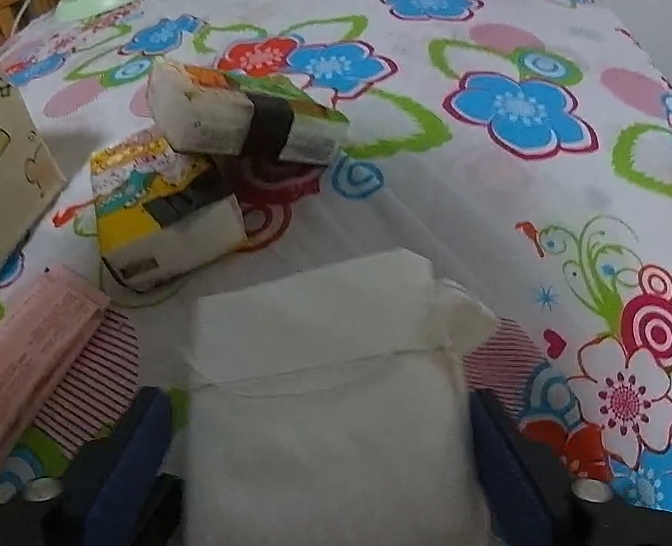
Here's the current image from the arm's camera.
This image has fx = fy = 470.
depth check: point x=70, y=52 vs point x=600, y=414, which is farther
point x=70, y=52
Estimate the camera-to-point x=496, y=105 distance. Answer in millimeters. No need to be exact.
roughly 222 mm
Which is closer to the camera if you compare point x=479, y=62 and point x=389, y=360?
point x=389, y=360
